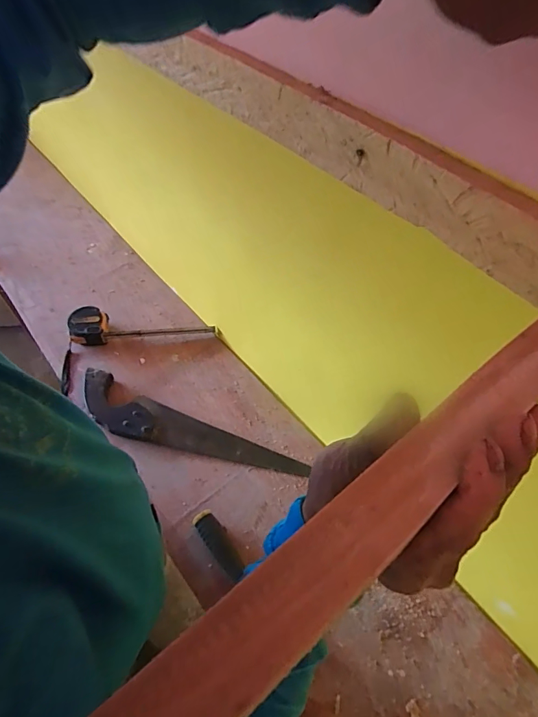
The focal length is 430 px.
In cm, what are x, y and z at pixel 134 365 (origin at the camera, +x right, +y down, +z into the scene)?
(-26.4, 1.5, 83.5)

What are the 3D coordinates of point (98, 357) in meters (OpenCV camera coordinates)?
(-0.341, -0.002, 0.851)

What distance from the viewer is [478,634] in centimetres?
57.9

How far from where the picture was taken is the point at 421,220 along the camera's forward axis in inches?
14.23

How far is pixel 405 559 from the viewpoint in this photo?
0.598ft

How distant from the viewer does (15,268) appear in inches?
39.14

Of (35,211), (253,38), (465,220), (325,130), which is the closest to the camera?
(465,220)

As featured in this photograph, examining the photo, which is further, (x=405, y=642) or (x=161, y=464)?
(x=161, y=464)

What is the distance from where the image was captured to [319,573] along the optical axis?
0.14 metres

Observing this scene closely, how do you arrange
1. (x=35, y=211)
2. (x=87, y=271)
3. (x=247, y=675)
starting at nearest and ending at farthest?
(x=247, y=675) < (x=87, y=271) < (x=35, y=211)

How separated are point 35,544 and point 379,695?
50.6 cm

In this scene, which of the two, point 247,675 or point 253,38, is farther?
point 253,38

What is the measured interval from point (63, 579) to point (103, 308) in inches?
29.47

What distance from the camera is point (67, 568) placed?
0.873 feet

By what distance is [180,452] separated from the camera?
2.374 feet

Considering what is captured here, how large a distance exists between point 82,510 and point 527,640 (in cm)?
58.8

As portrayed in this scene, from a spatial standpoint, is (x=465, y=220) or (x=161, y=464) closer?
(x=465, y=220)

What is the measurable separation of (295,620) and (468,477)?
0.08 m

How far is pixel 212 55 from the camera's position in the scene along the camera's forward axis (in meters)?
0.46

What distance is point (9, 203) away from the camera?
3.734ft

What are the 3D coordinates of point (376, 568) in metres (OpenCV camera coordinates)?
(0.037, 0.071, 0.145)

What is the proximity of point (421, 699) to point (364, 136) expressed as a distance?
0.65 metres

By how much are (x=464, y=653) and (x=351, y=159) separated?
2.059 ft
